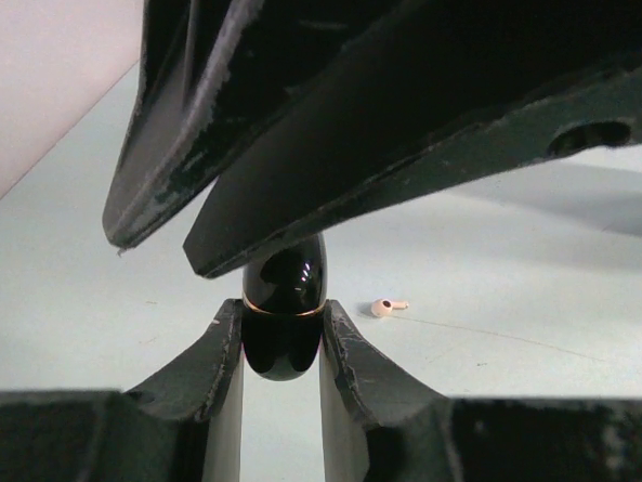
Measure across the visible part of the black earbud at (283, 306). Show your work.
True span ≈ 2.1 cm
Edge pixels: (244, 304), (322, 308)
Span in pixels = √((322 - 244)² + (308 - 304)²) = 78 px
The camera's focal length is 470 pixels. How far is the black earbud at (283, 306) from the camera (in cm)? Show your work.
Depth = focal length · true span / span in pixels = 470 · 2.1 / 78 = 12.7 cm
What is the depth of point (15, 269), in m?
0.452
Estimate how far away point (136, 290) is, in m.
0.426
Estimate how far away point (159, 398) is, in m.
0.074
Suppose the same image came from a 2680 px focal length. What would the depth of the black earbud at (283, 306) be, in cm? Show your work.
Depth = focal length · true span / span in pixels = 2680 · 2.1 / 78 = 72.2 cm
